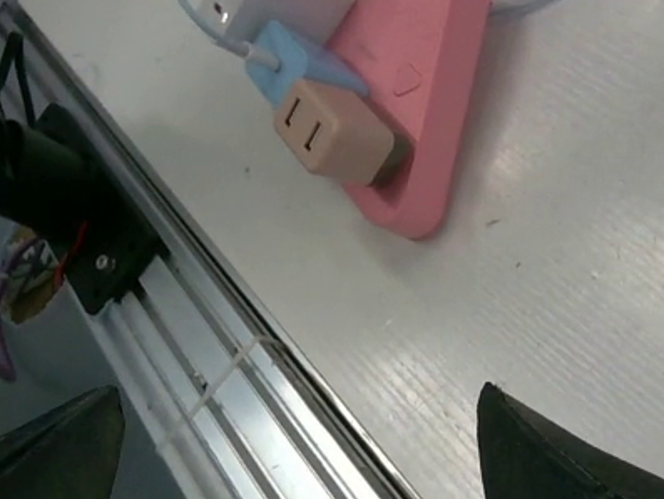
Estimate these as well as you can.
### After swapping the positions of the blue plug at (x=303, y=59) and the pink charger in an editor, which side of the pink charger is the blue plug at (x=303, y=59) on, left or right?
right

### Turn this photo 90° to the right: does the blue plug at (x=303, y=59) end up below or above the pink charger?
above

